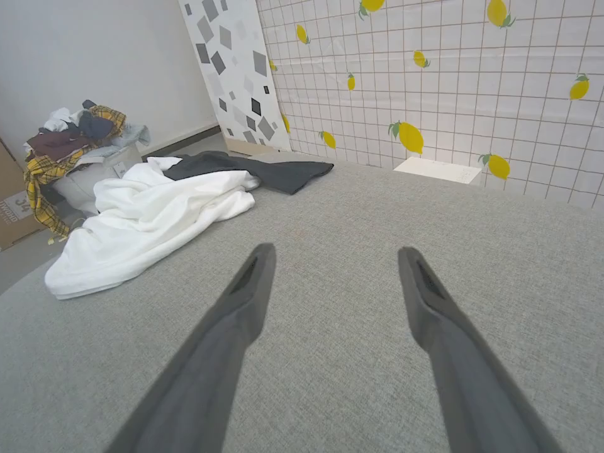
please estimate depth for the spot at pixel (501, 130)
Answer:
71.8cm.
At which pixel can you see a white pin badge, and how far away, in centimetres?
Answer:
White pin badge not visible.
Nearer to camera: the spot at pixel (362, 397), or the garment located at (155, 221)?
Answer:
The spot at pixel (362, 397).
